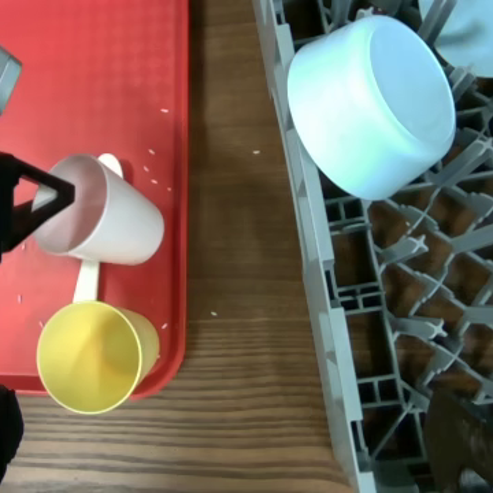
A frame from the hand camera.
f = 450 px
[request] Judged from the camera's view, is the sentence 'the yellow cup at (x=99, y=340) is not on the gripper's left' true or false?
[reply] false
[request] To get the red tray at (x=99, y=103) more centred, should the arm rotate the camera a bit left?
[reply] yes
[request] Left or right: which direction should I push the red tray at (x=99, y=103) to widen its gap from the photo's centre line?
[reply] left
